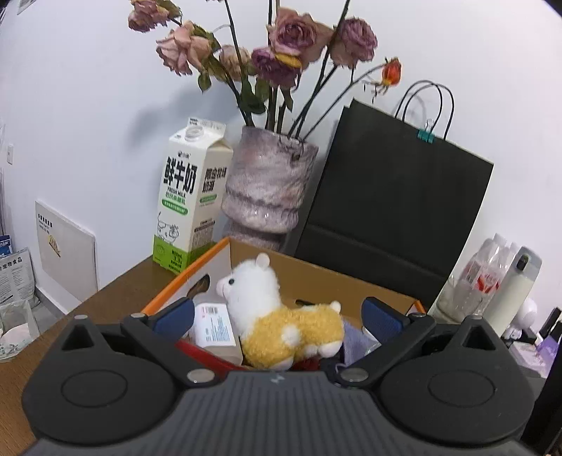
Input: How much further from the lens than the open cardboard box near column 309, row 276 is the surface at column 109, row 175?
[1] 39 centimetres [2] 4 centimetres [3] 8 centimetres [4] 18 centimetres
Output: 4
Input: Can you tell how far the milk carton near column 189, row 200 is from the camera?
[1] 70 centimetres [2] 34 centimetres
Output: 2
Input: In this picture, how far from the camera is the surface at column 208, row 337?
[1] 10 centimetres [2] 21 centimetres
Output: 2
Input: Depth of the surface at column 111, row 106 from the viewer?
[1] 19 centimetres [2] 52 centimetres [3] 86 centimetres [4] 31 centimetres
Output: 2
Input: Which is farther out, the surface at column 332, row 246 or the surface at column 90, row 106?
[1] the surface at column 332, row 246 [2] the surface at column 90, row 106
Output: 2
